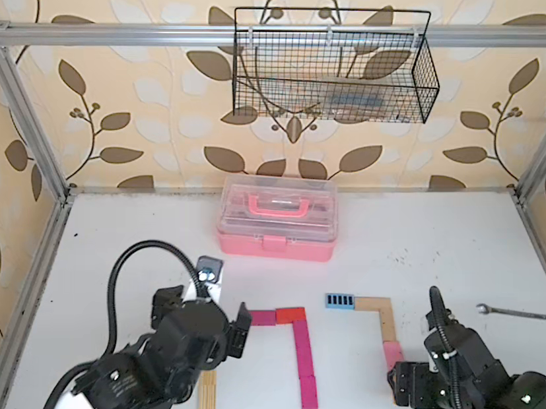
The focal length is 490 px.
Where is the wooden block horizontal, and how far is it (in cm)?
(381, 304), 102.0 cm
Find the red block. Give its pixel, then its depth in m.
(286, 316), 0.993 m
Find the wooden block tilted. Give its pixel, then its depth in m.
(207, 386), 0.898 m
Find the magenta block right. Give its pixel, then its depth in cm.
(304, 363), 92.9 cm
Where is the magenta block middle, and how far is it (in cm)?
(302, 339), 97.0 cm
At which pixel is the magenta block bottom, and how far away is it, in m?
(309, 397), 0.889 m
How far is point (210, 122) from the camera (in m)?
1.107
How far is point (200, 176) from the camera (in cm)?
122.0
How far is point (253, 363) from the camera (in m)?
0.969
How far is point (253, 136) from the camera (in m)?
1.138
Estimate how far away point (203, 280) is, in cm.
59.9
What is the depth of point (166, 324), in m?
0.526
